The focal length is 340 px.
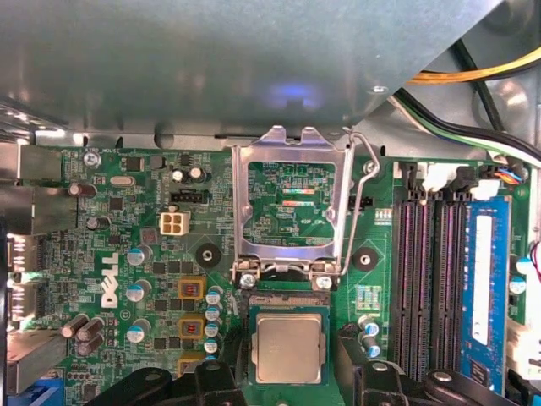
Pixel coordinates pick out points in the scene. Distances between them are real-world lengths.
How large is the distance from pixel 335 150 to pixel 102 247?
115 millimetres

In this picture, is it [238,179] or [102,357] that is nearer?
[238,179]

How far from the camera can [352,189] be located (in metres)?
0.157

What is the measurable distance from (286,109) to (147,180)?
79 millimetres

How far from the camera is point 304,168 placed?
0.158 m

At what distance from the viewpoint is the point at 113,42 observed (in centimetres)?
6.9

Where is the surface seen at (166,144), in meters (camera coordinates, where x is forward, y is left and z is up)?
(0.167, 0.052, 0.032)

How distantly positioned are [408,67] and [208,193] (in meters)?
0.105

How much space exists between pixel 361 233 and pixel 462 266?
4.8 cm

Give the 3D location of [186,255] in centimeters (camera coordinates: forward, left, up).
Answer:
(15.8, 3.9, -2.3)

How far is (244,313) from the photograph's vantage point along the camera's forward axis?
15.7cm

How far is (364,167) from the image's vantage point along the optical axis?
15.8 cm

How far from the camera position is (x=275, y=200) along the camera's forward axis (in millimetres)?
158

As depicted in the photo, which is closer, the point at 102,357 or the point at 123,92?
the point at 123,92

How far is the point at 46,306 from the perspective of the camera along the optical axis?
15.7cm

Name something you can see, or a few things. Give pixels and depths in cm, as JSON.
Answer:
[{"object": "cpu", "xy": [289, 345], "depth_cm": 14.9}]

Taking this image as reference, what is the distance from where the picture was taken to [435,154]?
0.167 metres
